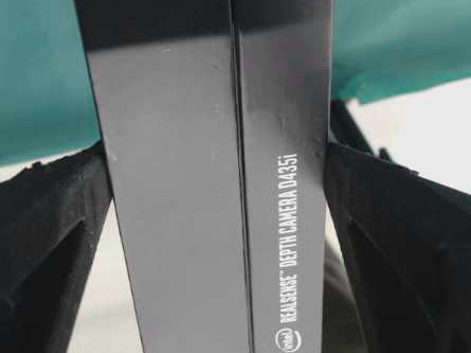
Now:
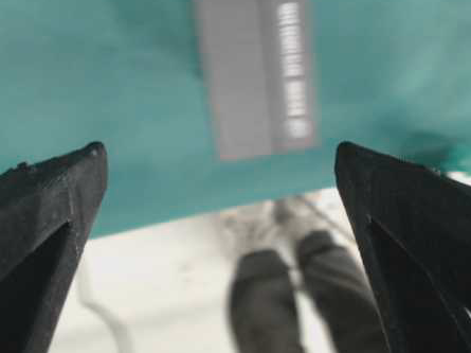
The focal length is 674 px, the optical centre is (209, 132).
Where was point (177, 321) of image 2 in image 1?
hidden
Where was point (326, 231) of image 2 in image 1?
hidden
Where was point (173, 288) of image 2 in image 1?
hidden
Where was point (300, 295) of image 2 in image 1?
hidden
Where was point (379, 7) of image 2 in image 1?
out of view
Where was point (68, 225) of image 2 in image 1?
on the gripper
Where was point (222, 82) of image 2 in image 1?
out of view
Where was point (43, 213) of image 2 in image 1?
on the gripper
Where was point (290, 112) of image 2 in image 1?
hidden
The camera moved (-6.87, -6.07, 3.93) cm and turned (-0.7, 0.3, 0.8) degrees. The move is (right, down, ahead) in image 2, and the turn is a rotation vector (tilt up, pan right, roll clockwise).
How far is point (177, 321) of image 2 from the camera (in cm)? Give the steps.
In image 1: hidden, so can't triangulate
Depth by eye ≈ 142.7 cm
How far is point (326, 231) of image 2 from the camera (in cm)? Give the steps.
In image 1: hidden, so can't triangulate
Depth by eye ≈ 133.2 cm
